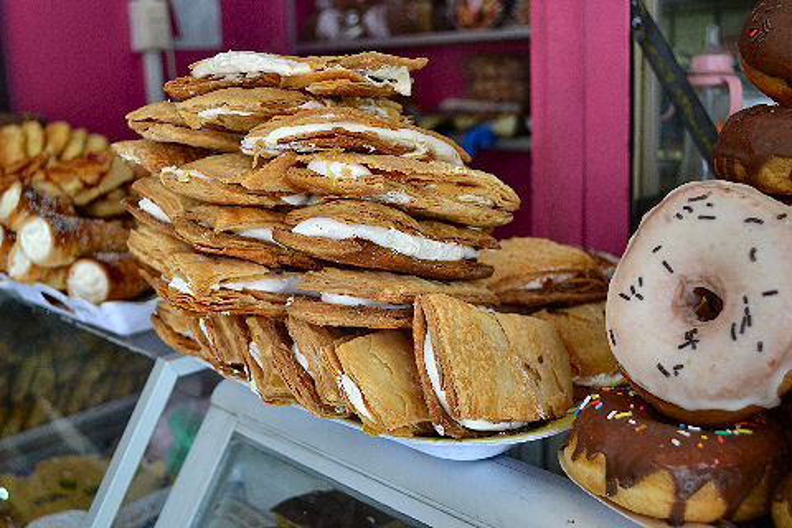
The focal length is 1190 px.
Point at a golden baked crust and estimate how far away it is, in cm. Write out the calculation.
Pixel: (413, 187)
Edges: (289, 169), (518, 205)
Apparent size = sqrt((518 - 289)^2 + (205 - 169)^2) = 232 px
Actual size ≈ 12.3 cm
Distance = focal length * actual size / apparent size = 1190 * 12.3 / 232 = 63.1 cm
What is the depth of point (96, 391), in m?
0.841
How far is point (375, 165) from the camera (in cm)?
60.9
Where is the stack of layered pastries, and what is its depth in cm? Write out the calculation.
Pixel: (335, 249)
Edges: (154, 104), (533, 421)
Apparent size = sqrt((533 - 154)^2 + (421 - 104)^2) = 494 px
Actual size ≈ 26.6 cm
Distance = focal length * actual size / apparent size = 1190 * 26.6 / 494 = 64.1 cm
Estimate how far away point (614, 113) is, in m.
0.896
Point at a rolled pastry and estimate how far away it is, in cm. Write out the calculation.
Pixel: (70, 238)
Edges: (20, 240), (127, 236)
Apparent size = sqrt((127 - 20)^2 + (240 - 236)^2) = 107 px
Actual size ≈ 8.0 cm
Distance = focal length * actual size / apparent size = 1190 * 8.0 / 107 = 89.0 cm
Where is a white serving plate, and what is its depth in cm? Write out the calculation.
Pixel: (472, 444)
Edges: (335, 421), (568, 429)
Apparent size = sqrt((568 - 335)^2 + (429 - 421)^2) = 233 px
Actual size ≈ 11.6 cm
Distance = focal length * actual size / apparent size = 1190 * 11.6 / 233 = 59.2 cm
